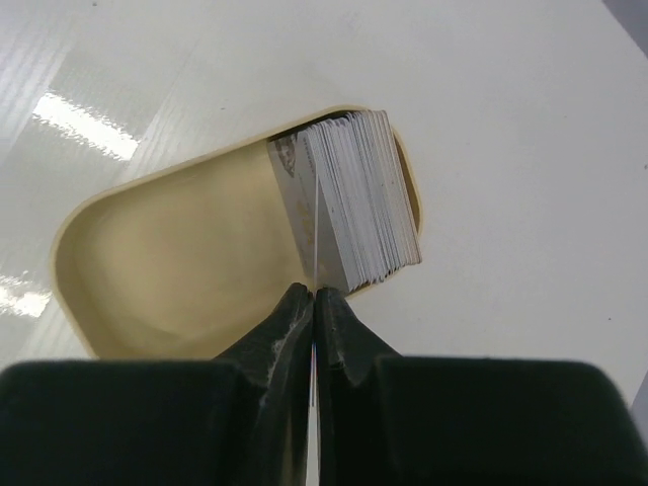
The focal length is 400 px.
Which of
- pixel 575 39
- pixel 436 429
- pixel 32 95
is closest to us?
pixel 436 429

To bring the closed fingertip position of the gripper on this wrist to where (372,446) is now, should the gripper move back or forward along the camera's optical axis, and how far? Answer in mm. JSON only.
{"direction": "back", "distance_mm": 117}

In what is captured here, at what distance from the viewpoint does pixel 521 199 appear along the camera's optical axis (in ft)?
1.10

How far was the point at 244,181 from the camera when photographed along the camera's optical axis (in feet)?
0.75

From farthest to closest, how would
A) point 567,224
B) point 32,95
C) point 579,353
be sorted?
point 579,353 → point 567,224 → point 32,95

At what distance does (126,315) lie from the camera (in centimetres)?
22.0

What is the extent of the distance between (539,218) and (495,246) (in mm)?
54

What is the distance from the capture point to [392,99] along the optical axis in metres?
0.27

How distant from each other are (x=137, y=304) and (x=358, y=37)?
8.34 inches

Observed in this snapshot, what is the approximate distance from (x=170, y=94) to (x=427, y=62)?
173 mm

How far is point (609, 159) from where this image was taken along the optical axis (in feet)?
1.21

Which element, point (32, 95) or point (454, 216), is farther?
point (454, 216)

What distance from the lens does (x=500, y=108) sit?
30.8 centimetres

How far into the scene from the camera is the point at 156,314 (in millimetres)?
227

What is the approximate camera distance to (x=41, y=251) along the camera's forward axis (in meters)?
0.20

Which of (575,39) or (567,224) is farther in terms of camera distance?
(567,224)

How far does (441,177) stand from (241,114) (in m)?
0.15

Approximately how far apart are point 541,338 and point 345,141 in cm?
30.6

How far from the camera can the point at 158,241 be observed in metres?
0.22

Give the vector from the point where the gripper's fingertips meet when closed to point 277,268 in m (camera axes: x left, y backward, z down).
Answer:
(0.026, -0.095, -0.004)

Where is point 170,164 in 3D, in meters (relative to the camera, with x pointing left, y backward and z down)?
(0.086, -0.220, -0.045)

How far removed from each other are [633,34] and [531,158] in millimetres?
157

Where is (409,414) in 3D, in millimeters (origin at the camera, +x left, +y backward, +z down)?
(-6, -30, 13)

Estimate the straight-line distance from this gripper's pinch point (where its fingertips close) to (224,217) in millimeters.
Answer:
101

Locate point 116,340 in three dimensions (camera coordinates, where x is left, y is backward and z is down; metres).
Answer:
(0.112, -0.213, 0.052)

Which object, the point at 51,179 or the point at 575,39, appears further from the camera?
the point at 575,39

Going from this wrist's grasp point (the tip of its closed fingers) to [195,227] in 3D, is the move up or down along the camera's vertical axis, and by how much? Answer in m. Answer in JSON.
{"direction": "up", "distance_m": 0.028}
